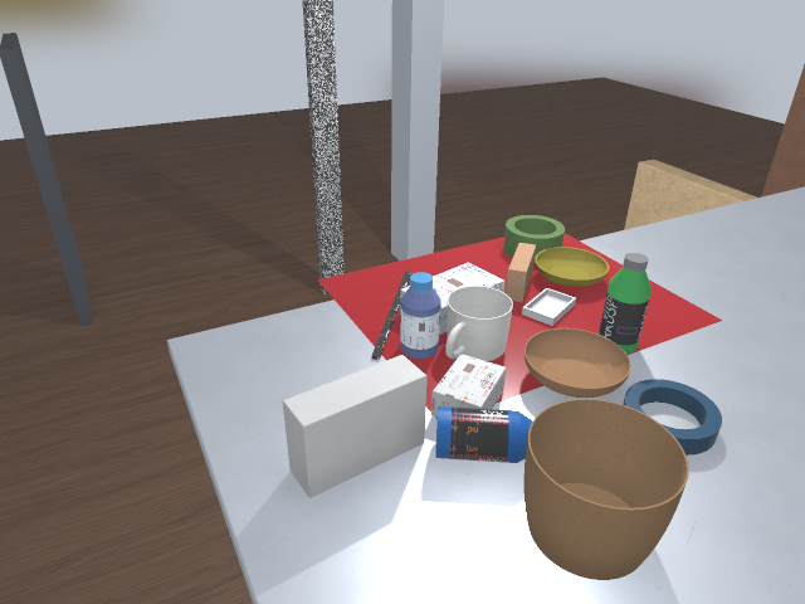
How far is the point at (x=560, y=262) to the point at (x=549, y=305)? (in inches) 5.6
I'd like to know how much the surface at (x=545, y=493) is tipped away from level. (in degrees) 88
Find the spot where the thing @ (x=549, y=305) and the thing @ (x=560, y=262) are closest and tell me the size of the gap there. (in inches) 0.7
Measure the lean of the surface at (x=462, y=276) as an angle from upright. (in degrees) 90
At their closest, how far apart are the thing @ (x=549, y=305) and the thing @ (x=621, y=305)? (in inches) 2.6
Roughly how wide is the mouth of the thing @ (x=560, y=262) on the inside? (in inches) 4.5
